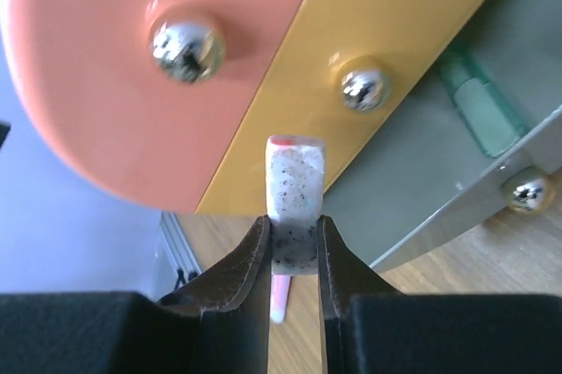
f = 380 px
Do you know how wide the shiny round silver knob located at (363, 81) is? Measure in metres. 0.022 metres
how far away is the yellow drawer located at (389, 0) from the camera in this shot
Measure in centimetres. 13.9 centimetres
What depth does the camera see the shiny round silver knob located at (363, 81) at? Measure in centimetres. 15.6 centimetres
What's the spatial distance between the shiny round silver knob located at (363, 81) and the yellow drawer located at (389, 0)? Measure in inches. 1.2 inches
